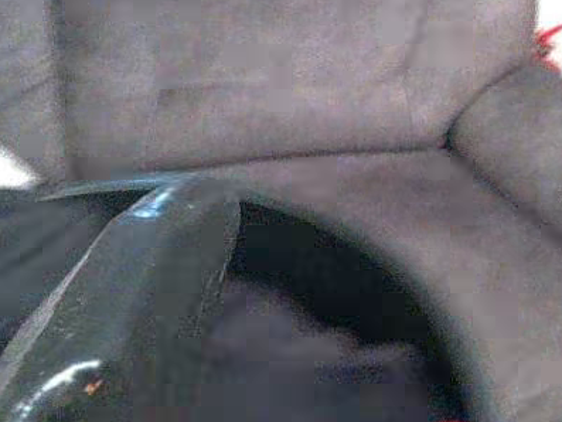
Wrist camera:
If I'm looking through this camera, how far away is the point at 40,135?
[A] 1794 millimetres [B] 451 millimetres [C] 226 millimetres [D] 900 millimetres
[D]
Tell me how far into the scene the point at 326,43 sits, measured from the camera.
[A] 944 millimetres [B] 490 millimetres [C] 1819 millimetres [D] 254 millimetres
[A]
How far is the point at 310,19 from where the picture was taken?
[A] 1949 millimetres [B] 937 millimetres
[B]
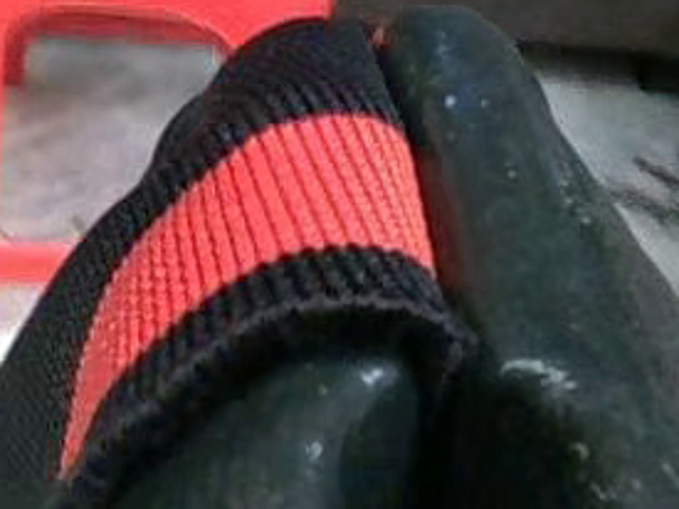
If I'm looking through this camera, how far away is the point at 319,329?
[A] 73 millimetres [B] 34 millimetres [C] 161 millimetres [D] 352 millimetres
[A]
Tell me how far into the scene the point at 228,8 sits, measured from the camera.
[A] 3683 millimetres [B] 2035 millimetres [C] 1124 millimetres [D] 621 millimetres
[D]
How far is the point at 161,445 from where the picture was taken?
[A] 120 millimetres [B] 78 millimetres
[B]
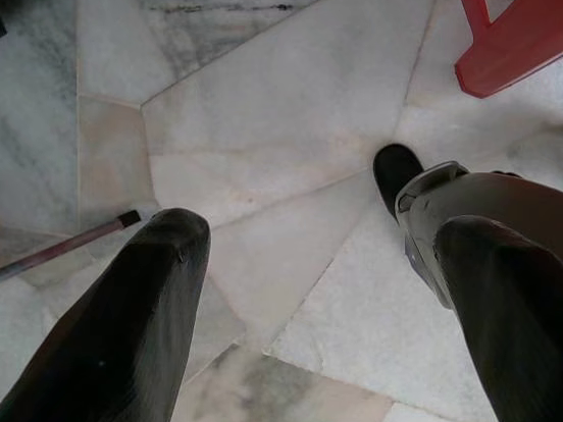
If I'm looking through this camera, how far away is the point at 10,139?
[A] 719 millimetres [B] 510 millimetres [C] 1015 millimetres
[A]
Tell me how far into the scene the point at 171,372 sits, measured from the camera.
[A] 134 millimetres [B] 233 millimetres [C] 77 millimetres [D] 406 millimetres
[C]
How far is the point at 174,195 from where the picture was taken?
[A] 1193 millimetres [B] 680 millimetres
[B]
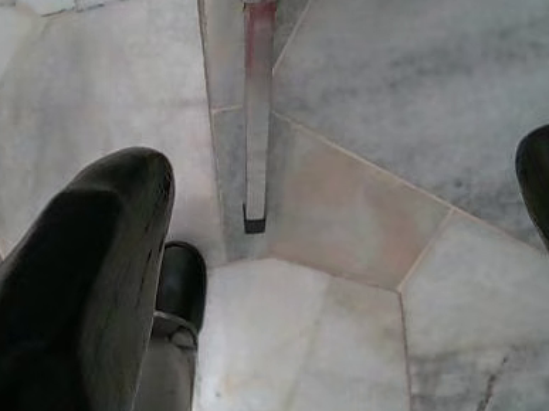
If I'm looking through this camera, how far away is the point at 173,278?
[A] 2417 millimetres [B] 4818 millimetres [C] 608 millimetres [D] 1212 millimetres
[C]
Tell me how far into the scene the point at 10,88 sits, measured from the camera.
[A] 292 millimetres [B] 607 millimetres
[B]
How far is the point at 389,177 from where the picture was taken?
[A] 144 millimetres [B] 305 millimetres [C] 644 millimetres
[C]
